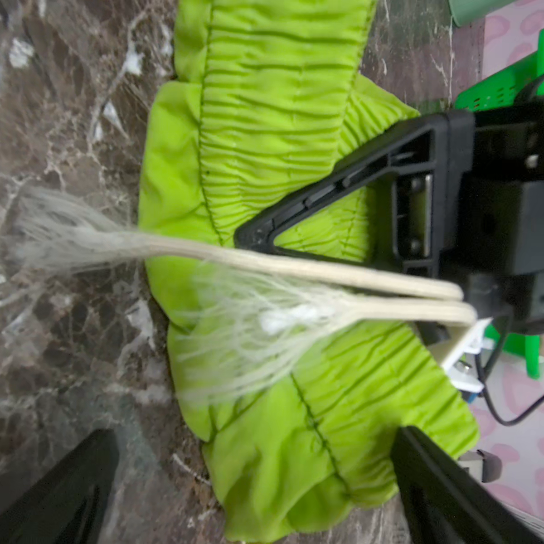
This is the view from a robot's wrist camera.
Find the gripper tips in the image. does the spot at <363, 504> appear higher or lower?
The spot at <363, 504> is lower in the image.

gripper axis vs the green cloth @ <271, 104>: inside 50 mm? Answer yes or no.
no

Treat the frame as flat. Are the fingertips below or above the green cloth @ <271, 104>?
The fingertips appear below the green cloth @ <271, 104> in the frame.

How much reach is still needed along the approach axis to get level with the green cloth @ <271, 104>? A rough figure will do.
Looking down the gripper's axis, the fingertips are behind the green cloth @ <271, 104> by 55 mm.

